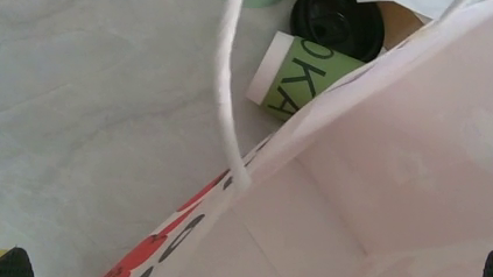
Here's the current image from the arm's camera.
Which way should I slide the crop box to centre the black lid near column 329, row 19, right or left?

right

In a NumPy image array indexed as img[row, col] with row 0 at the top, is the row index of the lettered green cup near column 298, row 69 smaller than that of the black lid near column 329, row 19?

no

